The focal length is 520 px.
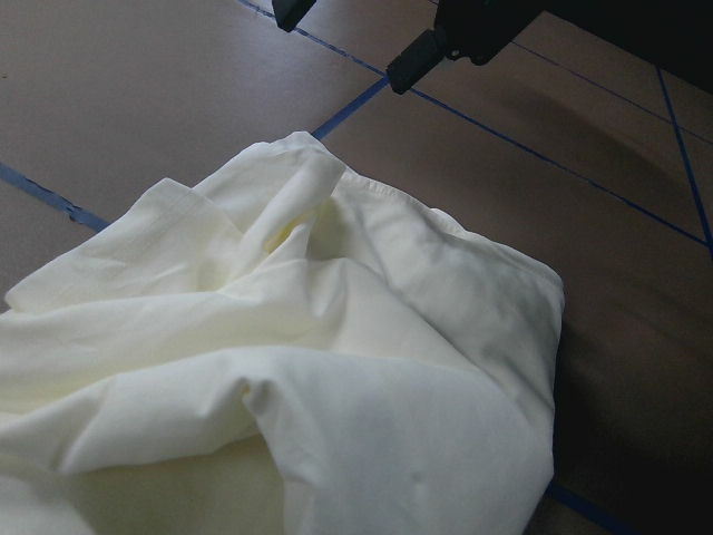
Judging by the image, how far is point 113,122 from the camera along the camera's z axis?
364mm

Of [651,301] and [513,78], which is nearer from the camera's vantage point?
[651,301]

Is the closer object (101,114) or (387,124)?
(101,114)

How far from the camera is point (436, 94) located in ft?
1.964

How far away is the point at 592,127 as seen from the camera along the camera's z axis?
0.699 m

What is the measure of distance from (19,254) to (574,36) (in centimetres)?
114.4

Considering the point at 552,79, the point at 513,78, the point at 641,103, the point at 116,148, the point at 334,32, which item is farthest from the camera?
the point at 641,103

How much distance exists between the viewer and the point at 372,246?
33.7 centimetres

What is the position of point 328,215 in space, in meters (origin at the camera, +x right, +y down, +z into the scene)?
(-0.019, -0.036, 0.337)

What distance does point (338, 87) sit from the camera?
0.527 m

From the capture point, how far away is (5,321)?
0.208 metres

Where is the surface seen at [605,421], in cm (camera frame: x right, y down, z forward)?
(15.1, 9.2, 31.5)

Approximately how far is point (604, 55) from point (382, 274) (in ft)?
3.237

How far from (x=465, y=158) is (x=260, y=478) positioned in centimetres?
38.5

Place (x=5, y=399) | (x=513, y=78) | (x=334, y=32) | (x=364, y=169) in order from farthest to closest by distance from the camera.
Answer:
(x=513, y=78) > (x=334, y=32) > (x=364, y=169) > (x=5, y=399)

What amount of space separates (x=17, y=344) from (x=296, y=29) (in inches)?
19.79

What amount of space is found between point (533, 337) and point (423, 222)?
106 mm

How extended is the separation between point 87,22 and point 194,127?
168 mm

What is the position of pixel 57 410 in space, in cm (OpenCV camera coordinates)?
(-10.2, 4.8, 17.6)

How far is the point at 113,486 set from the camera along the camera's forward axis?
186 mm

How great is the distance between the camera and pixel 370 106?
0.520m

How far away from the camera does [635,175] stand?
2.062 ft

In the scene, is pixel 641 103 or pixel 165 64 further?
pixel 641 103
